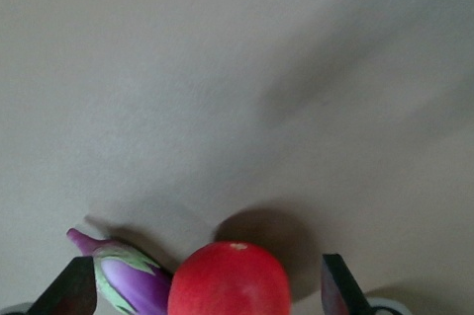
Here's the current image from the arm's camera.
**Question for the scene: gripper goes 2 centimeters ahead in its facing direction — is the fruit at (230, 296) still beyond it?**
yes

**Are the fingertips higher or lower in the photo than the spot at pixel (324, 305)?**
higher

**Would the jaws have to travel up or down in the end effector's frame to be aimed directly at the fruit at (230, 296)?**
down

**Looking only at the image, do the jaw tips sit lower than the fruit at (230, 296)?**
no

